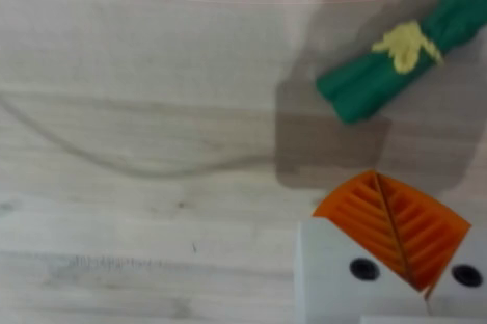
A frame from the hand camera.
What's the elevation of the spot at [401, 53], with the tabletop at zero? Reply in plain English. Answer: The spot at [401, 53] is 1.7 cm above the tabletop.
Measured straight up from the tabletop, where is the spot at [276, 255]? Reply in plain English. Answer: Measured up from the tabletop, the spot at [276, 255] is at 0.0 cm.
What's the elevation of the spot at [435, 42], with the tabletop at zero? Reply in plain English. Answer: Measured up from the tabletop, the spot at [435, 42] is at 1.8 cm.
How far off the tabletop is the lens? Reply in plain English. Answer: The lens's height over the tabletop is 17.1 cm.
